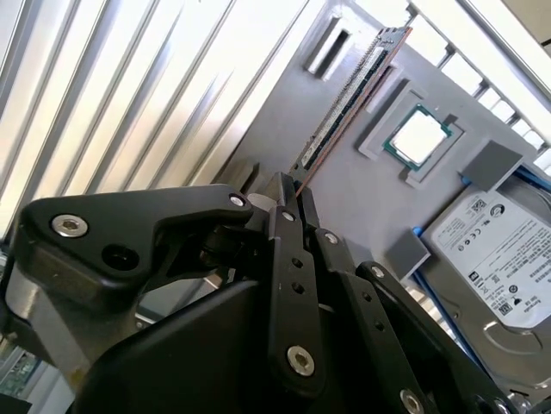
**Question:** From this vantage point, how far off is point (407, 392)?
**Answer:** 2.6 in

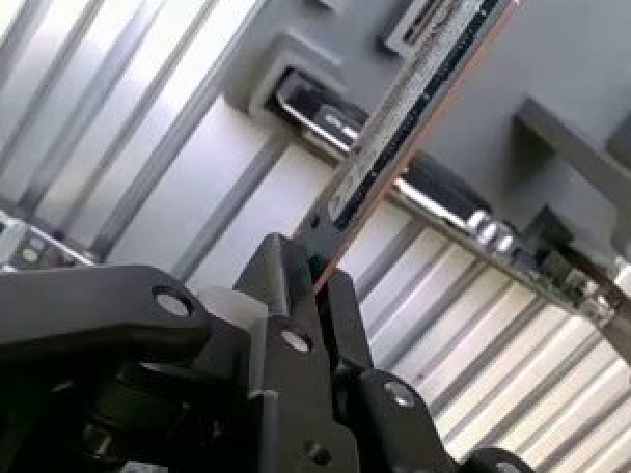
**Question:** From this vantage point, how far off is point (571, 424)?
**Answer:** 17.9 in

